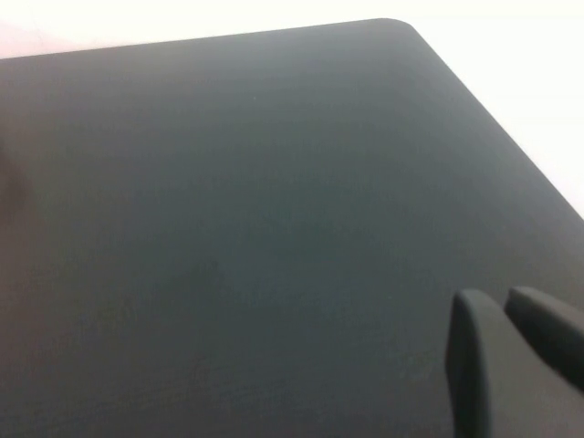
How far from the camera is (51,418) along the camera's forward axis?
262 mm

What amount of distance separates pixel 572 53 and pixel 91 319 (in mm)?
409

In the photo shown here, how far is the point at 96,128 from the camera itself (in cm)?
44.3

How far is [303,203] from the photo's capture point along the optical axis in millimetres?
379

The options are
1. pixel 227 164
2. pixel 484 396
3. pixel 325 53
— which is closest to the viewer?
pixel 484 396

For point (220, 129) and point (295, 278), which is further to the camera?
point (220, 129)

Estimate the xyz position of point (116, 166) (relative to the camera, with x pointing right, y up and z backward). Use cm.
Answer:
(-12.4, 4.3, -40.6)

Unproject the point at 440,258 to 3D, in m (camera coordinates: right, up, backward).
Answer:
(0.097, -0.021, -0.343)

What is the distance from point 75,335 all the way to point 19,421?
0.05 meters

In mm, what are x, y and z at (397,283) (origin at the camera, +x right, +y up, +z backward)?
(68, -35, -328)

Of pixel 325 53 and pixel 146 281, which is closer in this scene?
pixel 146 281

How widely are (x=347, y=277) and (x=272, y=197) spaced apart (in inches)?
3.44

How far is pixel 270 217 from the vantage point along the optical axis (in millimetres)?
368

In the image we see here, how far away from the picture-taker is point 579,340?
0.288ft

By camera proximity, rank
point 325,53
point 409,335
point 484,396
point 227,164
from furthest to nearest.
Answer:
point 325,53
point 227,164
point 409,335
point 484,396

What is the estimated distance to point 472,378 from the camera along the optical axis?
0.09m

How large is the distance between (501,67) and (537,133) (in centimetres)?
7.2

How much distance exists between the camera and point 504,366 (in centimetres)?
8.0

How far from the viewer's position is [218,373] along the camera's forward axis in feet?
0.92

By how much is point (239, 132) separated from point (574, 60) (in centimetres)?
27.4

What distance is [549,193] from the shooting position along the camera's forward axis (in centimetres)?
39.2

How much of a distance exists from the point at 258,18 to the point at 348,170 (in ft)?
0.87

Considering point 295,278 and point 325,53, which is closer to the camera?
point 295,278
